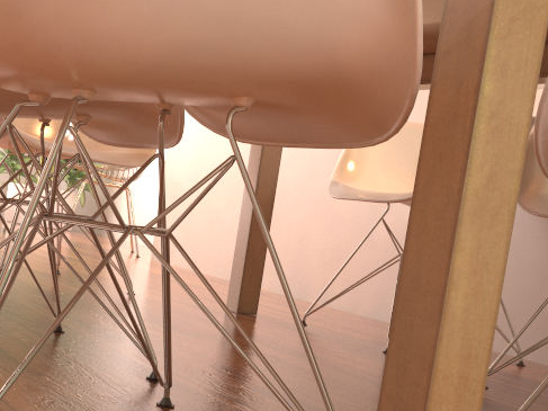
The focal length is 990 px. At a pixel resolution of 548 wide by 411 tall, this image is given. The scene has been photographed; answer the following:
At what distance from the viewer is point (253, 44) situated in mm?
1022

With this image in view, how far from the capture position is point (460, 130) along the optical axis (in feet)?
3.28

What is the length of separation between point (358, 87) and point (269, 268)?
3.43 m

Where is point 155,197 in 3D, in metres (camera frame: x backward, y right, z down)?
(-7.28, -0.86, -0.05)

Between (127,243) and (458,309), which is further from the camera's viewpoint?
(127,243)

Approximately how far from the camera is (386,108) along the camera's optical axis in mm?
1097

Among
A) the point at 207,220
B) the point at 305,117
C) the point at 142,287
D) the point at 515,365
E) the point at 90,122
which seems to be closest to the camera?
the point at 305,117

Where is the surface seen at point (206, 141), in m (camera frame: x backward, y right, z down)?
(-5.18, -0.35, -0.33)

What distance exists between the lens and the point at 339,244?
4074mm

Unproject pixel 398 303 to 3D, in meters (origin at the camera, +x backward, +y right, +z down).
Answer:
(-1.04, 0.13, 0.10)

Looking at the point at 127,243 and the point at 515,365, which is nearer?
the point at 515,365

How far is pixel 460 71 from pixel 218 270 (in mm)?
3930

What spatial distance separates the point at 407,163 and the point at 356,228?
2.45ft

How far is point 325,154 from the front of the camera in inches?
167

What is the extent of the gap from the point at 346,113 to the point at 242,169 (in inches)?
5.3

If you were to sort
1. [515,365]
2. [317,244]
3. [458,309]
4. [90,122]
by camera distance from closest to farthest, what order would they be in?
[458,309] < [90,122] < [515,365] < [317,244]

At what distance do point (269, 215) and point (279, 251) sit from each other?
4.09 feet

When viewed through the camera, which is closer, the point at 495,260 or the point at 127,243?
the point at 495,260

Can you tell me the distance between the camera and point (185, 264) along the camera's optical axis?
5.20 metres

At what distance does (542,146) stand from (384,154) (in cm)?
196

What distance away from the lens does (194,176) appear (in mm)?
5247

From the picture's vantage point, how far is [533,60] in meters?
1.02

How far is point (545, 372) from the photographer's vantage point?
9.36 ft
